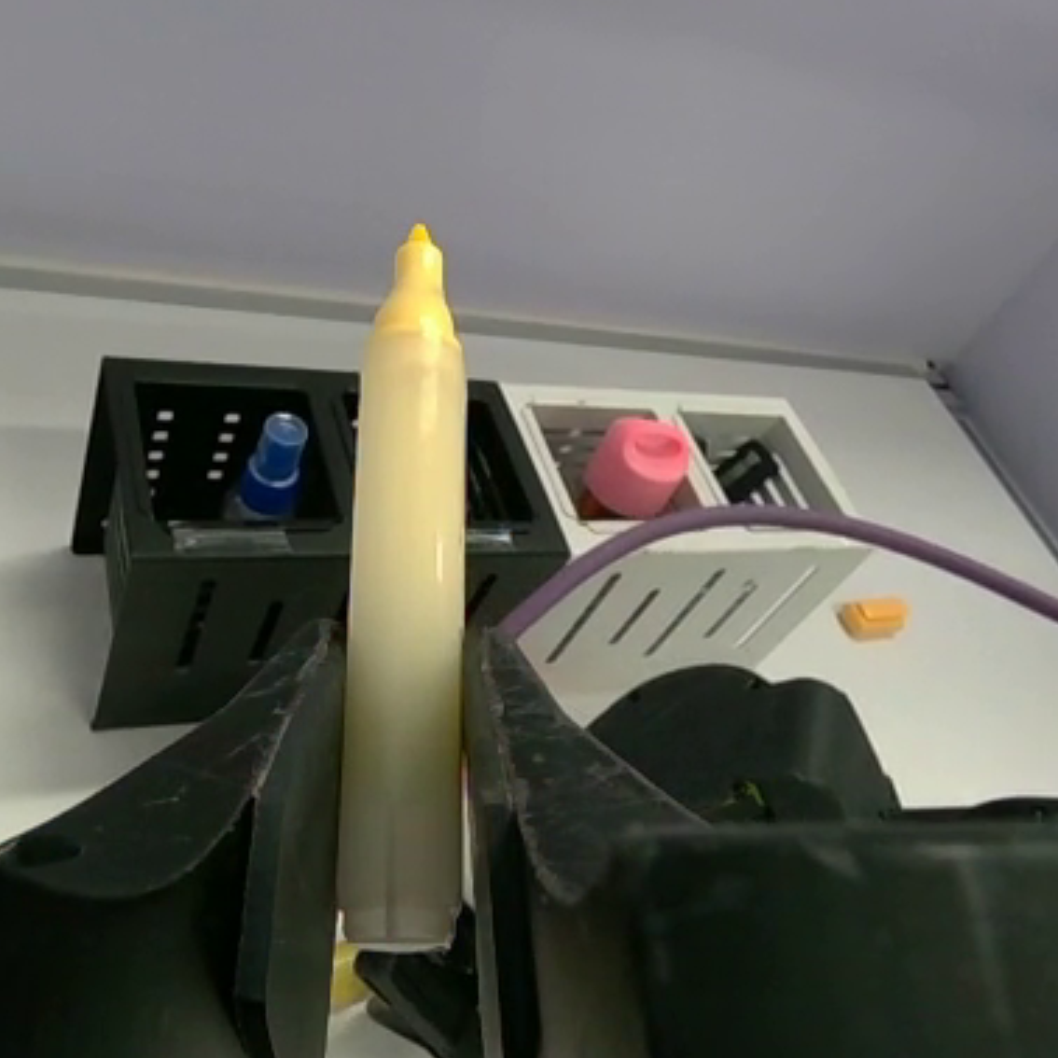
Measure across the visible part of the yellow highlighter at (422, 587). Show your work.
Actual span ~ 1.4 cm
Opposite edges: (351, 587), (463, 588)
Span in the image = sqrt((463 - 351)**2 + (588 - 587)**2) = 112 px
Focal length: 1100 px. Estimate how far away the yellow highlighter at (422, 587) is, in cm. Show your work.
Depth = focal length * actual span / span in the image = 1100 * 1.4 / 112 = 13.8 cm
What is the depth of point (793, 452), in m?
0.597
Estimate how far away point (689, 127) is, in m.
0.737
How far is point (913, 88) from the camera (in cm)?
75.9
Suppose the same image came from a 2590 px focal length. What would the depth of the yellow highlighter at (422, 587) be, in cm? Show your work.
Depth = focal length * actual span / span in the image = 2590 * 1.4 / 112 = 32.4 cm
